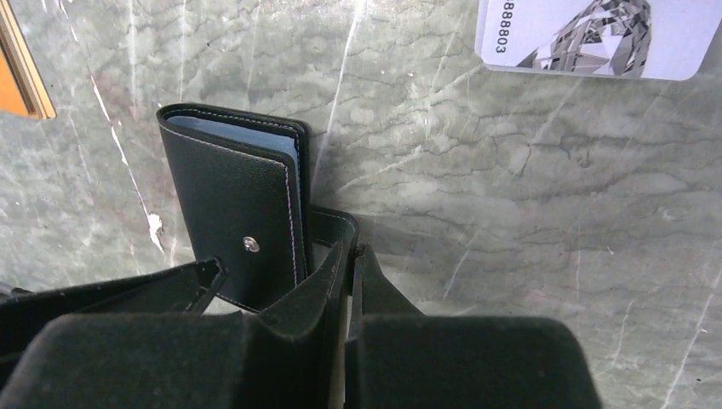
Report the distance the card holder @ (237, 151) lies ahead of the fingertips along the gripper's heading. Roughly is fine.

3 centimeters.

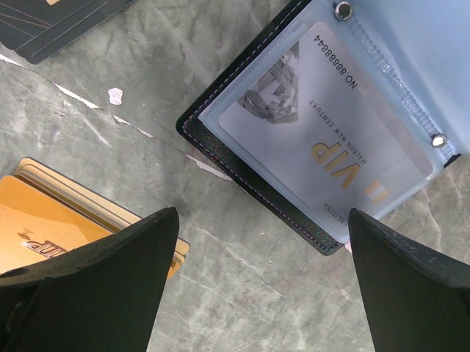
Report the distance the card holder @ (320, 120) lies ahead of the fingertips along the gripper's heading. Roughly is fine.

2 centimeters.

